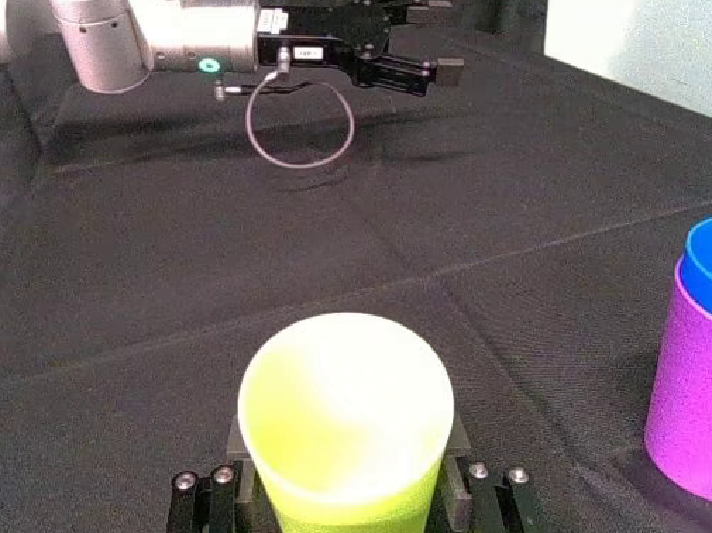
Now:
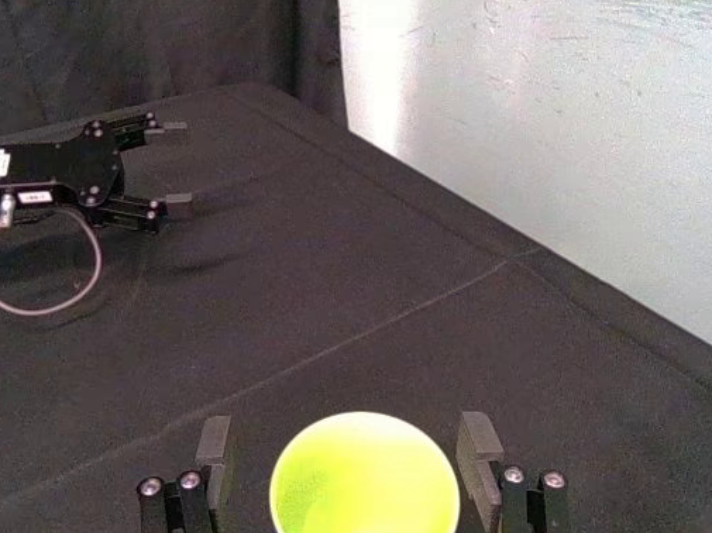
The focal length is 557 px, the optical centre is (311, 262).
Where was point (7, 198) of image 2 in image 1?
[284, 50]
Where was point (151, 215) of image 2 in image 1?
[425, 73]
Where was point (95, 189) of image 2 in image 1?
[370, 46]
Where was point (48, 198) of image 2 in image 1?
[319, 55]
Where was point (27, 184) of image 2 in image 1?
[305, 36]
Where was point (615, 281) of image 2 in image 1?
out of view
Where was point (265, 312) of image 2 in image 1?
[514, 195]
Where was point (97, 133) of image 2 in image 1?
[366, 2]
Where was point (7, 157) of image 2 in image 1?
[285, 15]
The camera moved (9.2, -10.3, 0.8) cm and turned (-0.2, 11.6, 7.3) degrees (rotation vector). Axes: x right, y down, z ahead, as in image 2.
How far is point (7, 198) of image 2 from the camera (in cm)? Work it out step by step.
Same point in image 1: (284, 50)
Lens distortion: small
Without the rotation = (284, 50) rotated by (0.2, -11.6, -7.3) degrees = (140, 53)
Disparity in y = 53 - 198 = -145 px
Pixels from centre = 53 - 262 = -209 px
Depth = (focal length * move down - pixels from centre * move ahead) / disparity = (557 * (-10.3) - (-209) * 0.8) / (-145) = (-5737.1 - (-167.2)) / (-145) = -5569.9 / (-145) = 38.4 cm
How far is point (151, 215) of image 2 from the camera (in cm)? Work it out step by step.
Same point in image 1: (425, 73)
Lens distortion: small
Without the rotation = (425, 73) rotated by (0.2, -11.6, -7.3) degrees = (287, 68)
Disparity in y = 68 - 215 = -147 px
Pixels from centre = 68 - 262 = -194 px
Depth = (focal length * move down - pixels from centre * move ahead) / disparity = (557 * (-10.3) - (-194) * 0.8) / (-147) = (-5737.1 - (-155.2)) / (-147) = -5581.9 / (-147) = 38.0 cm
